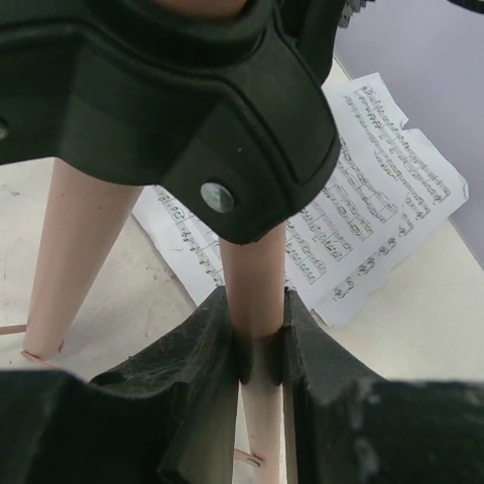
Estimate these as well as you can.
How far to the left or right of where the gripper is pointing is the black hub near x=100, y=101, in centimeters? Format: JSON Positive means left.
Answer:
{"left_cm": 1.4}
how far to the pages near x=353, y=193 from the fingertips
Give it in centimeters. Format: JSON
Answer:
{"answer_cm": 34.4}
